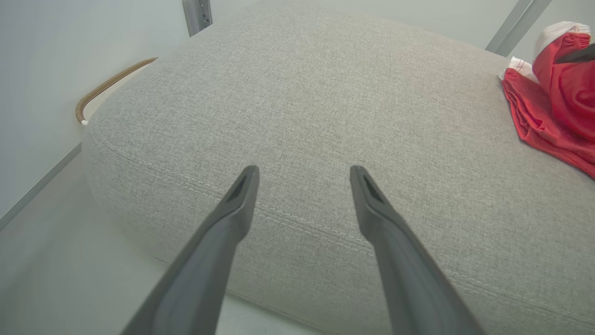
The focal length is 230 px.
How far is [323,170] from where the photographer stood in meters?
0.20

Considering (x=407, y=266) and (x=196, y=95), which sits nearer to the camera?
(x=407, y=266)

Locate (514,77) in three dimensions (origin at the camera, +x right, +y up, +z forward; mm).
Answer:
(272, 104, 271)

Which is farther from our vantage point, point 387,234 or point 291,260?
point 291,260

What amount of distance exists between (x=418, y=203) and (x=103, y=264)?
20.24 inches

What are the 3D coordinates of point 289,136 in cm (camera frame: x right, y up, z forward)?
(-0.7, 2.2, 20.9)

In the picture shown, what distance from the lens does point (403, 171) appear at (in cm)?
20.1

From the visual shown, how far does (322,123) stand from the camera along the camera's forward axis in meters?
0.22

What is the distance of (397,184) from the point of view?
0.20 metres

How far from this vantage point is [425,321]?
1.97 inches

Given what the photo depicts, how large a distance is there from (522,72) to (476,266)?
264mm

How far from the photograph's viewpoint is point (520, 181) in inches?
8.07

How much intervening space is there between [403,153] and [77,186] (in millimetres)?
644

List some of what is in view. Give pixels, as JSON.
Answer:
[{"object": "garment", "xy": [553, 102]}]

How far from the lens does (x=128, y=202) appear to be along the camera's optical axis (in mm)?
210

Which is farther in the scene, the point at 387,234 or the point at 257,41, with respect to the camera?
the point at 257,41

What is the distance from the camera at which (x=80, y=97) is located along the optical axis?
45.6cm

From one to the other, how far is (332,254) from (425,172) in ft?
0.36
